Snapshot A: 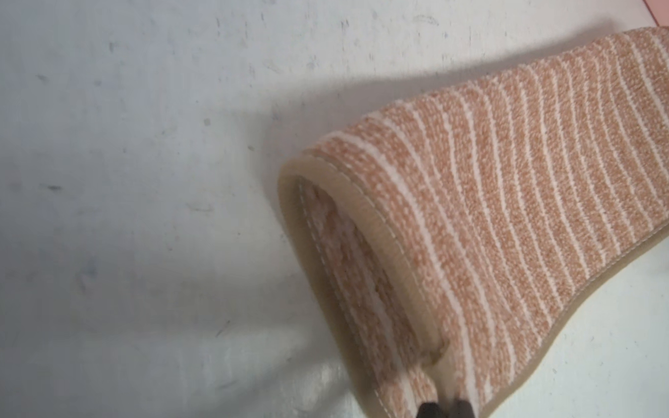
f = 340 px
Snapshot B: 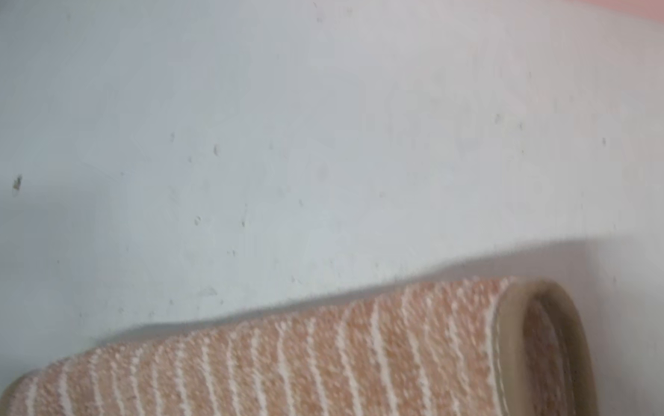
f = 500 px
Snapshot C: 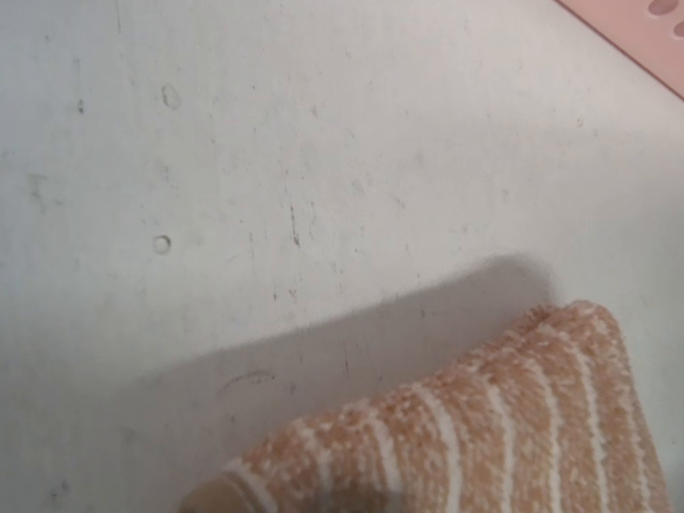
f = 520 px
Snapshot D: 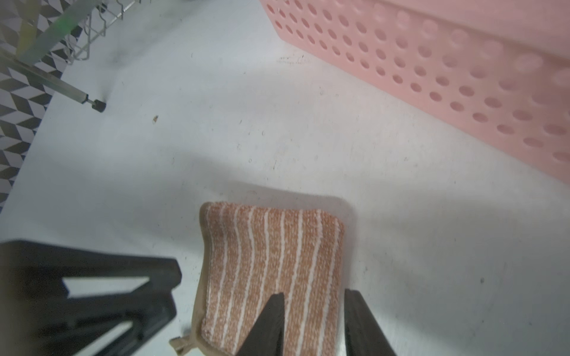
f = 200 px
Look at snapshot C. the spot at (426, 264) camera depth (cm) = 14.2
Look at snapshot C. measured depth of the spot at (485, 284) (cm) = 15.2
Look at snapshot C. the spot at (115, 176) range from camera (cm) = 10.2
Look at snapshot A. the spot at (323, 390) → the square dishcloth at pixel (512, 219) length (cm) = 9.6
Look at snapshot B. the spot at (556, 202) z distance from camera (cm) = 13.0
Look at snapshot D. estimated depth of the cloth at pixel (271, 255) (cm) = 16.2
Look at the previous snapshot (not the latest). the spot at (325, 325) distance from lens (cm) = 12.3
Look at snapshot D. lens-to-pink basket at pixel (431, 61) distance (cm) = 11.1
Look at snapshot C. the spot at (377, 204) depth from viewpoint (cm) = 13.6
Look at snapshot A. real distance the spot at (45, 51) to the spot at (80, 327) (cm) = 6.2
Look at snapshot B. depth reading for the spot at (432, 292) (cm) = 12.9
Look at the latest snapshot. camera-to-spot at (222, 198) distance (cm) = 19.8
